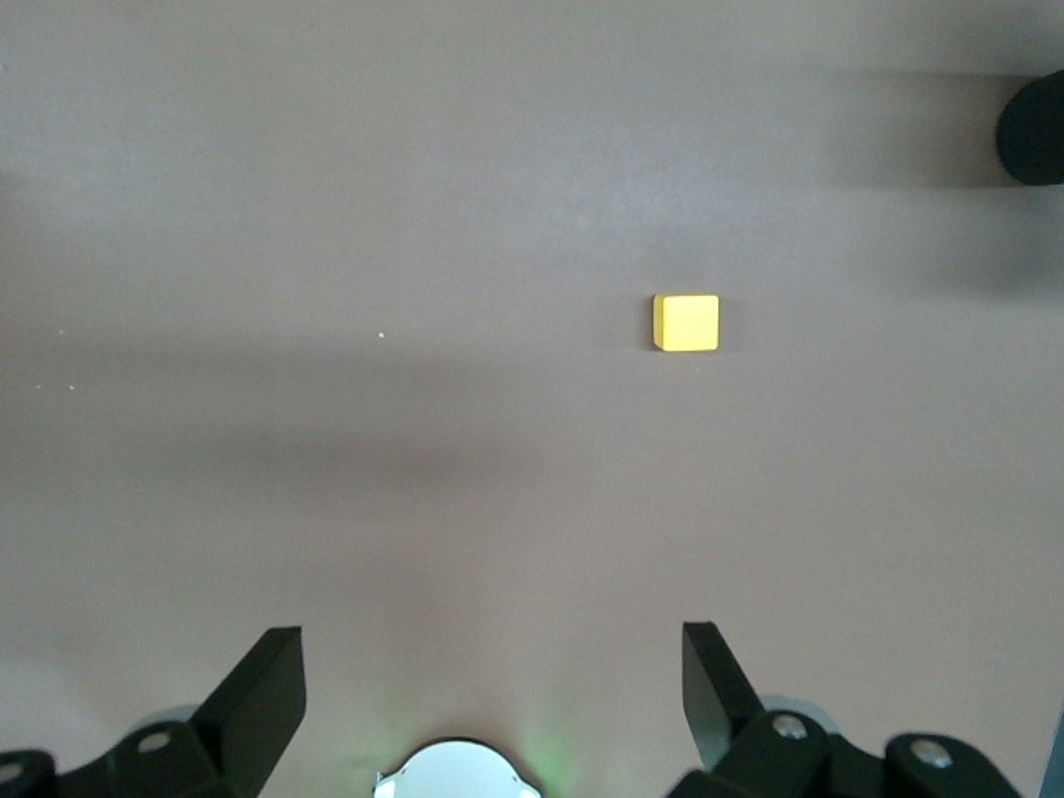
Please work out how wide the yellow block is. Roughly is fine. 57 millimetres
Range to the yellow block? Roughly is fine. 588 millimetres
